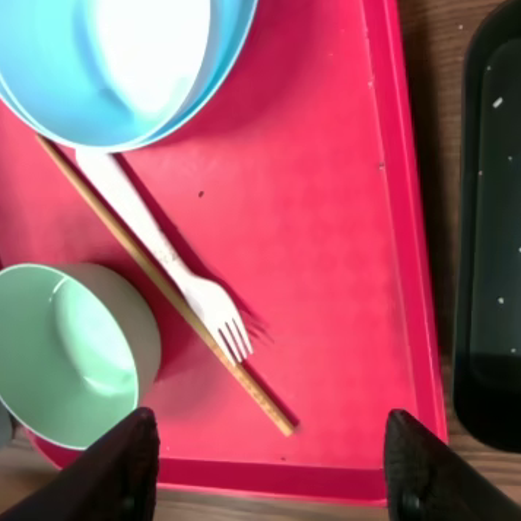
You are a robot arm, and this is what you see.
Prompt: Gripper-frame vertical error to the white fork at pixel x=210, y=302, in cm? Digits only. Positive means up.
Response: -6.8

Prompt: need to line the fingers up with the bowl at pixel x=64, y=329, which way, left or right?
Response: left

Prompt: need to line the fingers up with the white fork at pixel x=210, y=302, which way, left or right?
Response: left

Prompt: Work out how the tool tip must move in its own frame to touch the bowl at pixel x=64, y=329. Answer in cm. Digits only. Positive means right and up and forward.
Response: (-14.3, -11.0, 20.4)

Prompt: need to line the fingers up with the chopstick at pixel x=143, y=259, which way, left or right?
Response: left

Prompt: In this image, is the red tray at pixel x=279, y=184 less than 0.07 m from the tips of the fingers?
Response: nope

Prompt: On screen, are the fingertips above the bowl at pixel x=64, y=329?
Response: nope

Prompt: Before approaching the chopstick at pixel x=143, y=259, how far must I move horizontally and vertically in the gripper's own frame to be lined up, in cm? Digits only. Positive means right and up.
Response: (-7.8, -4.9)

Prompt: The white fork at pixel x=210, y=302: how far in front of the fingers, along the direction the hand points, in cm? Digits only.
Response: 16.9

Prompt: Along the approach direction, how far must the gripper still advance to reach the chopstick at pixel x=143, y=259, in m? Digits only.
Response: 0.188

